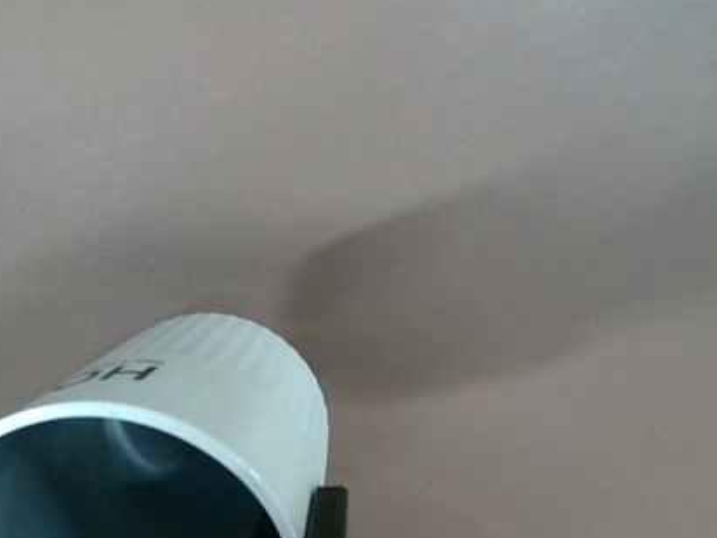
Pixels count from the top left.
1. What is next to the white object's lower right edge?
A small black piece
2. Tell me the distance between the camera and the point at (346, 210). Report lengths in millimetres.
Around 298 millimetres.
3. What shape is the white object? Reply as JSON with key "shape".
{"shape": "cylinder"}
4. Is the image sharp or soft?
Soft and slightly blurry
